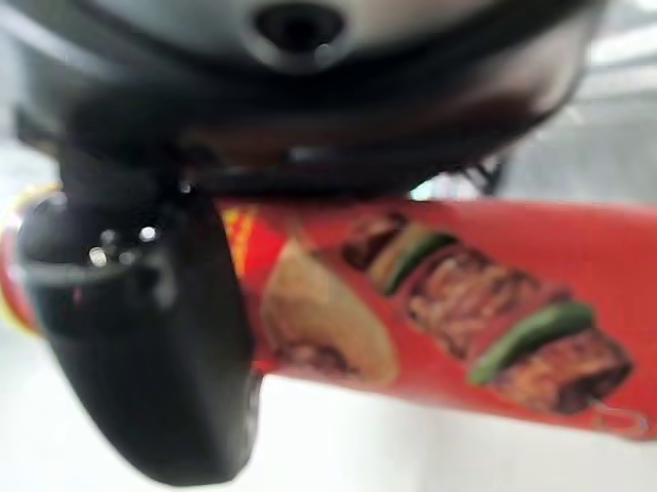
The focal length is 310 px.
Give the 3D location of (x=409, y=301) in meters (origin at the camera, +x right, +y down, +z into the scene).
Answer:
(0.018, 0.010, 0.068)

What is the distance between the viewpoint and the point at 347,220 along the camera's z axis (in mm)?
70

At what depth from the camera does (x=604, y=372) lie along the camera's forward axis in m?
0.06

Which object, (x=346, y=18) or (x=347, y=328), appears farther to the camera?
(x=347, y=328)

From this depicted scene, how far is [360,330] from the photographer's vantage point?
71 millimetres

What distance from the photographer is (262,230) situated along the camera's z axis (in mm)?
71

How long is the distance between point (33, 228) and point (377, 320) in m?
0.07

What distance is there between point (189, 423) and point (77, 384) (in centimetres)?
2.2

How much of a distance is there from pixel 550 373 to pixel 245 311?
64mm

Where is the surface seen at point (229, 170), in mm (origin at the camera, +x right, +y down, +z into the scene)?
(-19, -17, 61)

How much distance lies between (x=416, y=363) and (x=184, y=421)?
51 millimetres

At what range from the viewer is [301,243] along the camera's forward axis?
69 millimetres

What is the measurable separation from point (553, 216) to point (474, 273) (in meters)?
0.02

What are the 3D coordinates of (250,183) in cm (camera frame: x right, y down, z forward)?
(-1.6, -1.6, 6.6)

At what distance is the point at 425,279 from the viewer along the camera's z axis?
0.07 meters

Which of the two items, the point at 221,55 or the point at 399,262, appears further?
the point at 399,262

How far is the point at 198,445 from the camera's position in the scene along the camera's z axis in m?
0.07

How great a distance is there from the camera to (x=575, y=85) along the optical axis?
2.71 inches

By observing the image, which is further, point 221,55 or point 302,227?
point 302,227

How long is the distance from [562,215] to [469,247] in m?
0.03

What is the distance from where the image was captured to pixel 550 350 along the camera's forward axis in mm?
61
